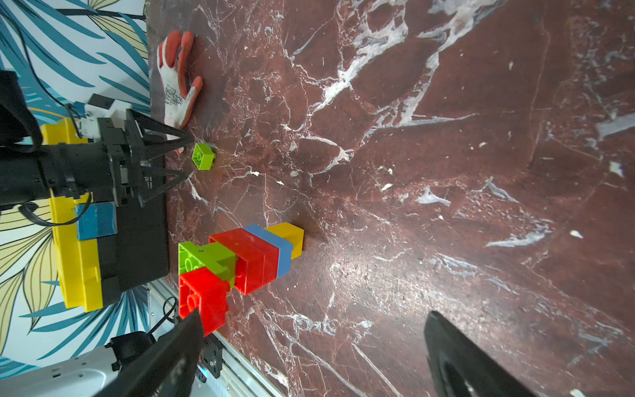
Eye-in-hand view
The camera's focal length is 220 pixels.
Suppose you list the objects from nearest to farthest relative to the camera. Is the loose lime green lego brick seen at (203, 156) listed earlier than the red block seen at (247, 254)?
no

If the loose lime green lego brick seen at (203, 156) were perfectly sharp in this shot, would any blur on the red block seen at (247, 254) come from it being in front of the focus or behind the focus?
in front of the focus

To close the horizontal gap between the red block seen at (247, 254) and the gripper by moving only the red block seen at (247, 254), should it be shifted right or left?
right

